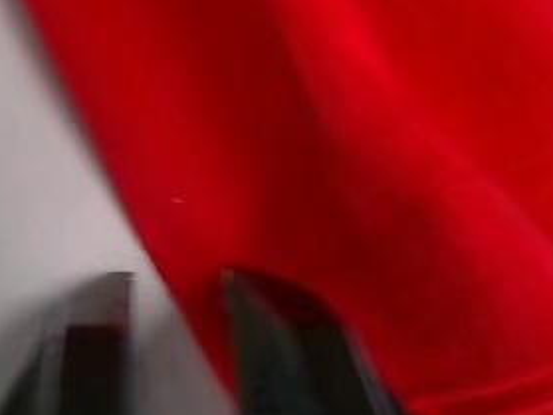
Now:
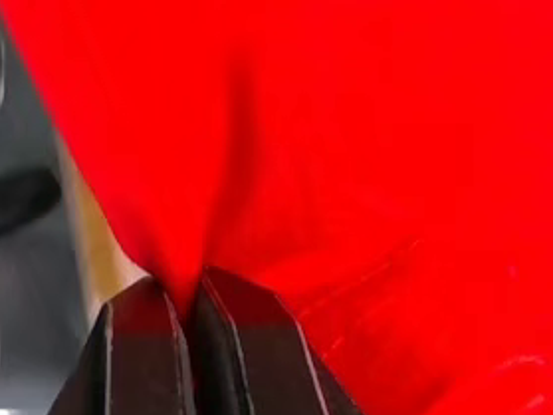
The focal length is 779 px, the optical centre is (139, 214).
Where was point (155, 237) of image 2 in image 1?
moved
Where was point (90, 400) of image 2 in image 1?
on the gripper
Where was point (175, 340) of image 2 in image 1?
on the gripper
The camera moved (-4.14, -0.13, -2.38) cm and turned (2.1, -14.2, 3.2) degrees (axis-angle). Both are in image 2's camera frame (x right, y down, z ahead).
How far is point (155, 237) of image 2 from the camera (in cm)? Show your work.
Match in image 1: it moved, so can't triangulate
Estimated depth ≈ 9.0 cm
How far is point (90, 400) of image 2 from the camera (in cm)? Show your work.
Match in image 1: it moves with the camera, so can't triangulate
Estimated depth ≈ 7.0 cm
